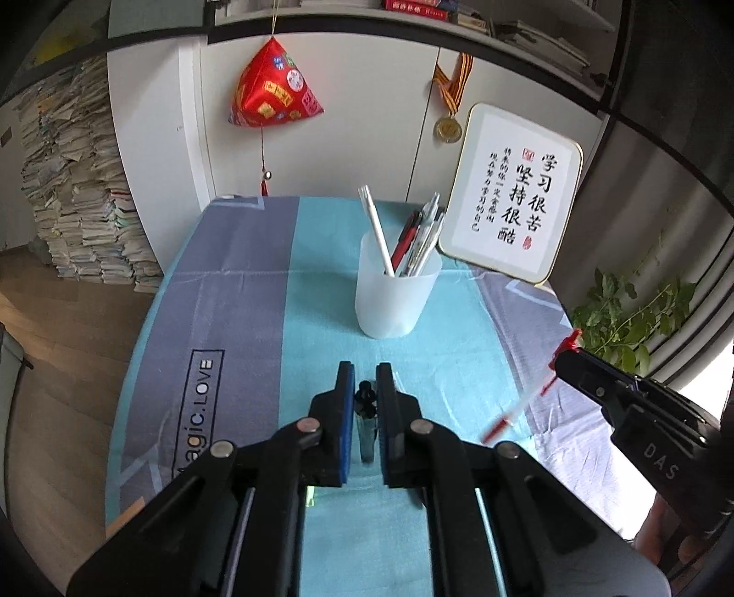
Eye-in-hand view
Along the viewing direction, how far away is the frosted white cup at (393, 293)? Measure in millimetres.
About 243 millimeters
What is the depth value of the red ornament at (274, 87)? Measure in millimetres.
About 368 millimeters
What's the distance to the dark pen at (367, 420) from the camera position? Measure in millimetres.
About 119 millimeters
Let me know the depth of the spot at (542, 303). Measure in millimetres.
About 371 millimeters
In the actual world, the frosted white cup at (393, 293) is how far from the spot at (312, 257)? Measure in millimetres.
About 165 millimeters
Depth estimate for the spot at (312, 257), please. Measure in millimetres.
About 367 millimeters
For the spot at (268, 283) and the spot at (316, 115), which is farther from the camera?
The spot at (316, 115)
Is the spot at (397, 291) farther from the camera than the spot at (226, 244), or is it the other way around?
The spot at (226, 244)
